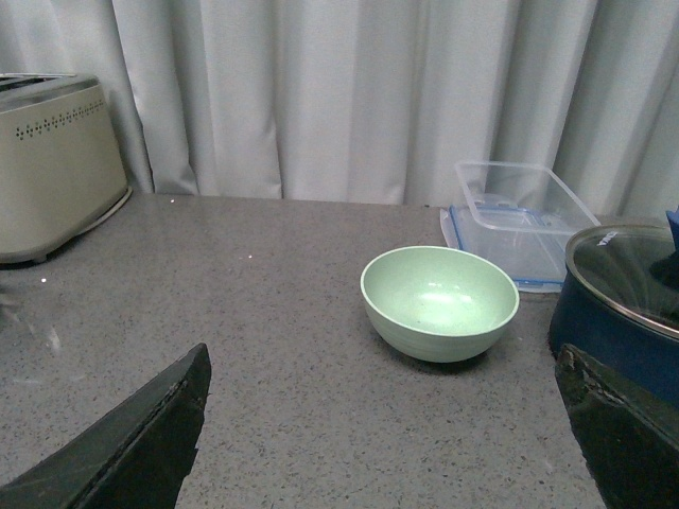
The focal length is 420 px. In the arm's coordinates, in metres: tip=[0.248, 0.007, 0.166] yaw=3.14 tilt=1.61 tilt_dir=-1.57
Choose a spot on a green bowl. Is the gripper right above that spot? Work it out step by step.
Green bowl: at (439, 303)
Spot straight below the gripper: below the image
Offset right in the image: about 0.088 m
Offset up in the image: about 0.277 m
Image right, in the arm's axes = (cos(yaw), sin(yaw)) = (cos(3.14), sin(3.14)) = (-1.000, 0.002)
Image up, in the arm's axes = (-sin(yaw), cos(yaw)) = (-0.002, -1.000)
Move = offset right * image right + offset up * image up = 0.088 * (-1.000, 0.002) + 0.277 * (-0.002, -1.000) = (-0.089, -0.277) m
Goal = tip + move = (0.248, 0.007) + (-0.089, -0.277) = (0.159, -0.270) m
Length of the move = sqrt((-0.089)^2 + (-0.277)^2) = 0.291 m
Lined up (within 0.02 m)? 0.291 >= 0.02, so no
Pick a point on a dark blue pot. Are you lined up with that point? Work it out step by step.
Dark blue pot: at (625, 308)
Spot straight below the gripper: below the image
Offset right in the image: about 0.187 m
Offset up in the image: about 0.163 m
Image right, in the arm's axes = (cos(yaw), sin(yaw)) = (cos(3.14), sin(3.14)) = (-1.000, 0.002)
Image up, in the arm's axes = (-sin(yaw), cos(yaw)) = (-0.002, -1.000)
Move = offset right * image right + offset up * image up = 0.187 * (-1.000, 0.002) + 0.163 * (-0.002, -1.000) = (-0.187, -0.163) m
Goal = tip + move = (0.248, 0.007) + (-0.187, -0.163) = (0.061, -0.156) m
Length of the move = sqrt((-0.187)^2 + (-0.163)^2) = 0.248 m
Lined up (within 0.02 m)? 0.248 >= 0.02, so no
